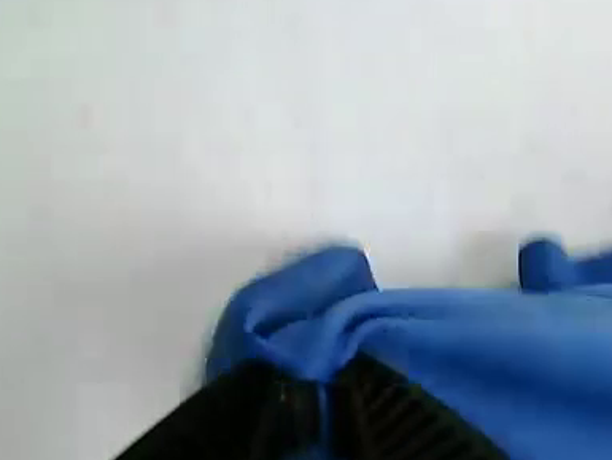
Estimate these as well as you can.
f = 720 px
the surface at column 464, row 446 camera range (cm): 10.2
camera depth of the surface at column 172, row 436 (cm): 10.6
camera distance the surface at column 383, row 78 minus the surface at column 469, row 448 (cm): 24.3
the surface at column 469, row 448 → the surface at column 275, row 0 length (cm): 31.1
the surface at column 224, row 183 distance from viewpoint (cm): 35.7
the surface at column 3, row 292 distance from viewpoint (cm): 38.1
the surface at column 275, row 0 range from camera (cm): 37.3
